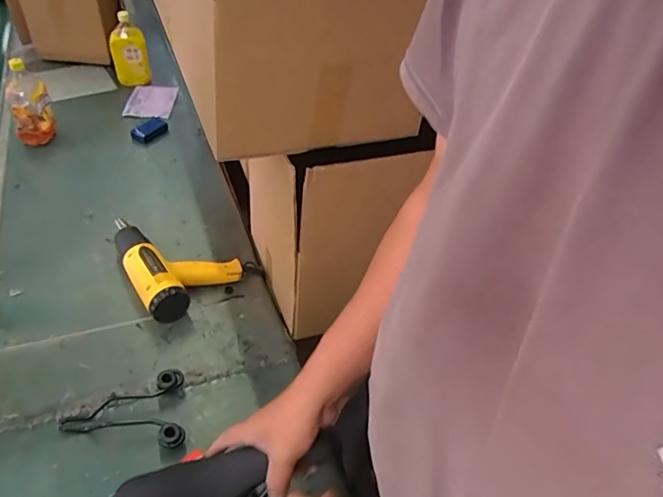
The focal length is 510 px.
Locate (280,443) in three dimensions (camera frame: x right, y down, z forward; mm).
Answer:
(-54, 204, 533)

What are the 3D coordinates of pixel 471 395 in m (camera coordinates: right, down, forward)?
(0.074, 0.079, 0.285)

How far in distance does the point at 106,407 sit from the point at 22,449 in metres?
0.126

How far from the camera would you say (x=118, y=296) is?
0.945 m

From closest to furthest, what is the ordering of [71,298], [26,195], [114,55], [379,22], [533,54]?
1. [533,54]
2. [379,22]
3. [71,298]
4. [26,195]
5. [114,55]

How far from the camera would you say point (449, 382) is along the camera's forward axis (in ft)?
0.980

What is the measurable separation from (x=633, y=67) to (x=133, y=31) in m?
1.500

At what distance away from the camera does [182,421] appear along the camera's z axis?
75.0 cm

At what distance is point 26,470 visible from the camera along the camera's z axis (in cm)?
67.8

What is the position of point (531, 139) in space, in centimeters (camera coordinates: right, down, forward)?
(8.6, -4.8, 23.5)

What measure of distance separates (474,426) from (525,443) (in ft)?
0.116

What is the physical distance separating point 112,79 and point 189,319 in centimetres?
97.7

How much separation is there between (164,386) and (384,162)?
18.33 inches

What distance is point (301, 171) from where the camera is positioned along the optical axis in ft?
2.225

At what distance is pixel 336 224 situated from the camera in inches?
29.03

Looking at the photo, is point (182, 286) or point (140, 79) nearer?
point (182, 286)

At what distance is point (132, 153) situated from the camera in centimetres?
126.1

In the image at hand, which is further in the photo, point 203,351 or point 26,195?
point 26,195

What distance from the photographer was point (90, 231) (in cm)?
102.1

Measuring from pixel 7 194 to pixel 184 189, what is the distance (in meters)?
0.398

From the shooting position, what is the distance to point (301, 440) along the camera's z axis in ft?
1.757

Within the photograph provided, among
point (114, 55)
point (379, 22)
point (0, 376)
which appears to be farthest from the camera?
point (114, 55)
